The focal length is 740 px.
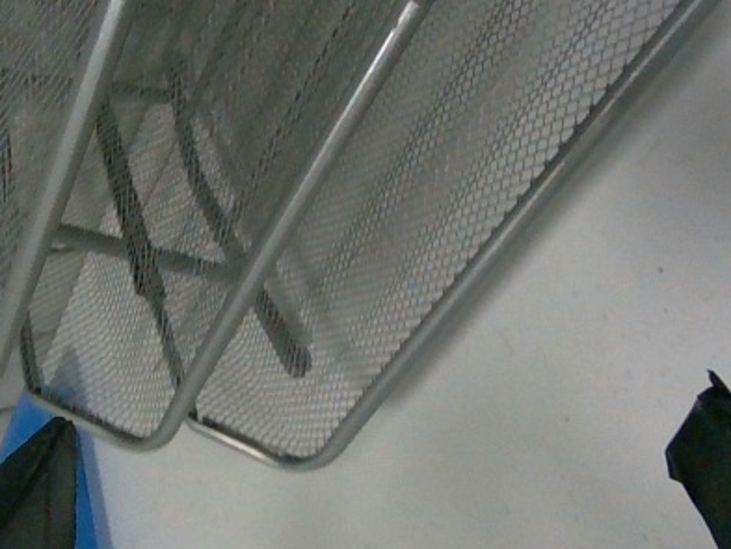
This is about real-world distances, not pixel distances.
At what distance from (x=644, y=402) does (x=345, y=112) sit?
0.402ft

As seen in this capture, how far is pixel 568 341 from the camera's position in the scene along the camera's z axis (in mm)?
244

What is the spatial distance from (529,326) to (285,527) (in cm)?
17.2

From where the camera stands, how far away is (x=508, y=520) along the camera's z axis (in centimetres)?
25.6

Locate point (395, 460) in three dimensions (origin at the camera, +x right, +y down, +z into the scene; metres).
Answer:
(0.011, 0.074, 0.301)

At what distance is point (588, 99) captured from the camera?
0.722ft

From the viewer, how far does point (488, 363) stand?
0.269 m

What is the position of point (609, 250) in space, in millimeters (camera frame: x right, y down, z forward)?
(74, -8, 235)

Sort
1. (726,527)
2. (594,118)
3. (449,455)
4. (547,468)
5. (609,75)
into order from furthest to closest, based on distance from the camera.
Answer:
(449,455), (547,468), (609,75), (594,118), (726,527)

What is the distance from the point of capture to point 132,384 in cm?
27.2

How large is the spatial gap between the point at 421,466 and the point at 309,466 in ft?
0.164

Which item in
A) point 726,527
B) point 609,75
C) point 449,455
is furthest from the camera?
point 449,455

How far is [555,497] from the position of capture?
9.54 inches

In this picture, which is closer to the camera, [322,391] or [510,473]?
[510,473]

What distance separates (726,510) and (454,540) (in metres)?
0.188

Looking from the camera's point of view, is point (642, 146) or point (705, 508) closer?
point (705, 508)

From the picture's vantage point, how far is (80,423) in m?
0.252

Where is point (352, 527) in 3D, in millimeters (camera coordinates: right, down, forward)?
(-6, 108, 318)

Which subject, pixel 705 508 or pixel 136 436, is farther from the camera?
pixel 136 436

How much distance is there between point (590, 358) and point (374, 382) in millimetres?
68

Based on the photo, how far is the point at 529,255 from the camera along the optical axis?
0.258 m

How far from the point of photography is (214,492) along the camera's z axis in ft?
1.356

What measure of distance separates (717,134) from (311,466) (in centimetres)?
16.4
